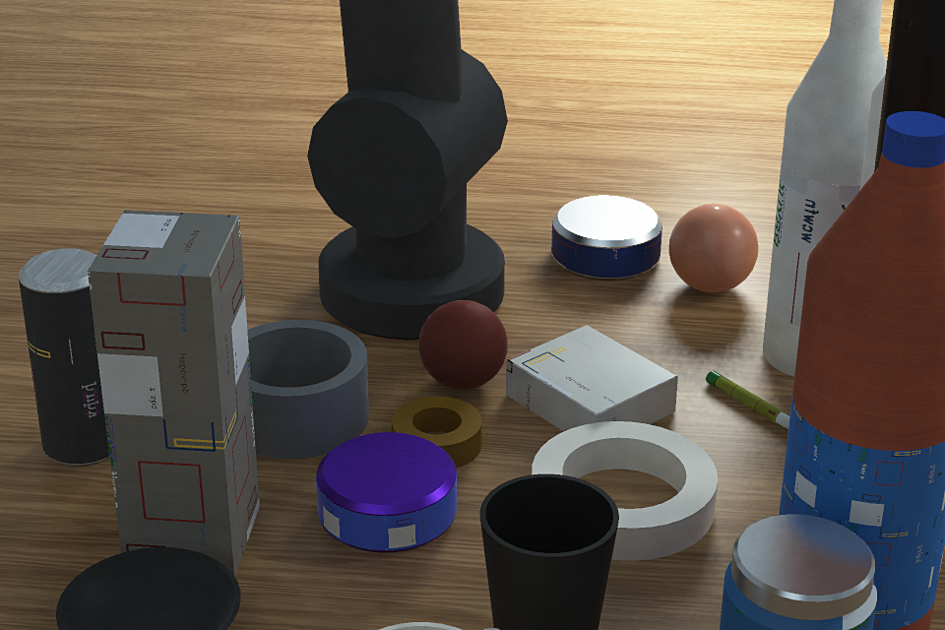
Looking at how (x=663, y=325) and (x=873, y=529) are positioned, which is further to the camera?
(x=663, y=325)

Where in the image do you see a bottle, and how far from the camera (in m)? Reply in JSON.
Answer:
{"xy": [879, 373], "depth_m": 0.846}

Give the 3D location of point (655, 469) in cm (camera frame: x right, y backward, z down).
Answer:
(11.6, -111.2, 9.8)

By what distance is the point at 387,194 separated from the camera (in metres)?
1.213

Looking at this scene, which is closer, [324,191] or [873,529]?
[873,529]

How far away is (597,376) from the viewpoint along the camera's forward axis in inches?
45.79

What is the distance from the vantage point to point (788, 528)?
867 millimetres

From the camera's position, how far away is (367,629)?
98.4 centimetres

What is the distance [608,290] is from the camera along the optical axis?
4.347 feet

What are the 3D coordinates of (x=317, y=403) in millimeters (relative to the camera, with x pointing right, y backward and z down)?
(-98, -1113, 56)

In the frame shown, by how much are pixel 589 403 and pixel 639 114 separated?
54.4 centimetres

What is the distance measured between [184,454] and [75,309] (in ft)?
0.459

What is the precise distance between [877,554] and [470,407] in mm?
333

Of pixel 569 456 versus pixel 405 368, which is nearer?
pixel 569 456

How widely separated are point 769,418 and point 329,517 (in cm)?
31.2

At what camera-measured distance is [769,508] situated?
1.085 meters

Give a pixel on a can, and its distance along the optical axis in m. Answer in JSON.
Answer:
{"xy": [386, 492], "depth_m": 1.038}

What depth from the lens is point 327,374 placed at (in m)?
1.193

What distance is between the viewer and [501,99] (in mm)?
1271
